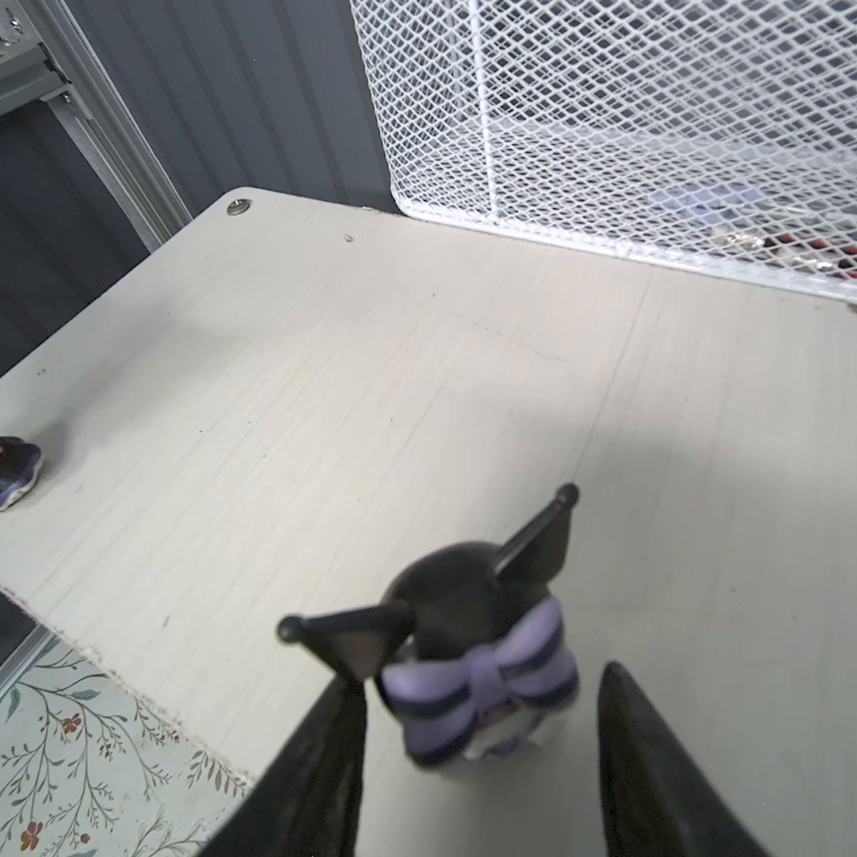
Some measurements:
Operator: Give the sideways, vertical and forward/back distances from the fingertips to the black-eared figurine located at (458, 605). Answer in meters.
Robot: Left by 0.003 m, up by 0.021 m, back by 0.000 m.
